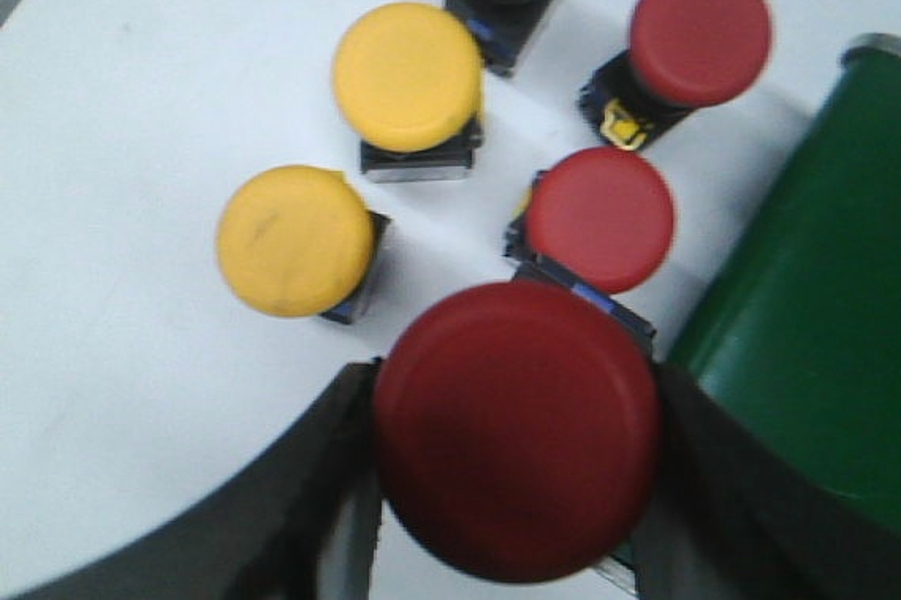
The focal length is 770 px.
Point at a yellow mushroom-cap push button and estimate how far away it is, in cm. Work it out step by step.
Location: (406, 78)
Opposite edges: (335, 93), (480, 90)
Size in the image = sqrt((480 - 335)**2 + (93 - 90)**2) = 145 px
Physical size ~ 3.7 cm
Depth = focal length * physical size / size in the image = 770 * 3.7 / 145 = 19.6 cm
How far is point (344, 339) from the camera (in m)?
0.262
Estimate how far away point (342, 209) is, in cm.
19.3
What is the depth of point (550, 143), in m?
0.274
